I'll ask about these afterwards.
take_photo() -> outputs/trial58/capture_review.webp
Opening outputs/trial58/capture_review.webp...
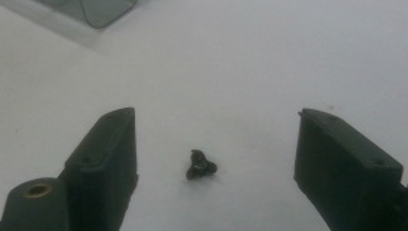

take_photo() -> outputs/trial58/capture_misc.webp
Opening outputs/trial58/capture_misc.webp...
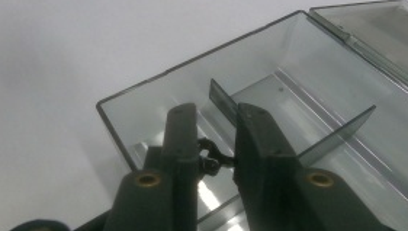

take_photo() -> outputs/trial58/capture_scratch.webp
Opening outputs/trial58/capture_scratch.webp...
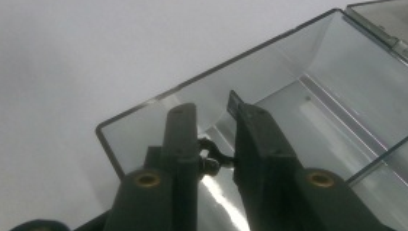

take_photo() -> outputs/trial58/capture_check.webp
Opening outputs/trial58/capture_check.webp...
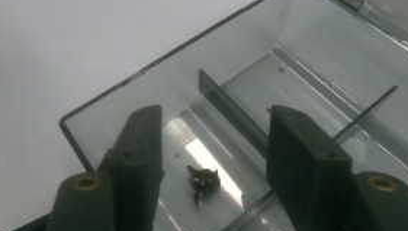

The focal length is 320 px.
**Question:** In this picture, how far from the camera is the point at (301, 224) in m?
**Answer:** roughly 0.077 m

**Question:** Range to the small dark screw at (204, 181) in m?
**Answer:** roughly 0.142 m

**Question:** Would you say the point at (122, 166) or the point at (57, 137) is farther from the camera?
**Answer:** the point at (57, 137)

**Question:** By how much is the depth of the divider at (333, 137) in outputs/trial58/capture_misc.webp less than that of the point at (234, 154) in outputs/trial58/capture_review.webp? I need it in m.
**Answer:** 0.031 m

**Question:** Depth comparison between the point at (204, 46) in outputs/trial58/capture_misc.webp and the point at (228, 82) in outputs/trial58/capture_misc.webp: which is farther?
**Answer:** the point at (204, 46) in outputs/trial58/capture_misc.webp

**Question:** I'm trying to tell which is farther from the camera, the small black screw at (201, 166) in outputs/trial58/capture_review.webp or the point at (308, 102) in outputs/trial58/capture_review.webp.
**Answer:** the point at (308, 102) in outputs/trial58/capture_review.webp

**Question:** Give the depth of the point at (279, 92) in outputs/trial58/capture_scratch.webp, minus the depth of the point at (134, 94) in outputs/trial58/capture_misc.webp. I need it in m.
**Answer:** 0.034 m

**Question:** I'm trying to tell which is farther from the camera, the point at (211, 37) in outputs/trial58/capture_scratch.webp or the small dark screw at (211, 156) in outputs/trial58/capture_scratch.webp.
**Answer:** the point at (211, 37) in outputs/trial58/capture_scratch.webp

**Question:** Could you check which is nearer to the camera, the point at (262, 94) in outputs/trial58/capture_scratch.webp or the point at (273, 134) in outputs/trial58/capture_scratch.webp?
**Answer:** the point at (273, 134) in outputs/trial58/capture_scratch.webp

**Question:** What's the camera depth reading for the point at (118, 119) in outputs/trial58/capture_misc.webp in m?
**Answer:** roughly 0.147 m

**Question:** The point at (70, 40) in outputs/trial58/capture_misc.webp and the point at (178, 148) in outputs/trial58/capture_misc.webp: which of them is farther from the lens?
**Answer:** the point at (70, 40) in outputs/trial58/capture_misc.webp

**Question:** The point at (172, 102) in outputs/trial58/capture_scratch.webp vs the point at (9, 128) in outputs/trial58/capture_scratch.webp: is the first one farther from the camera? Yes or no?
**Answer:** no

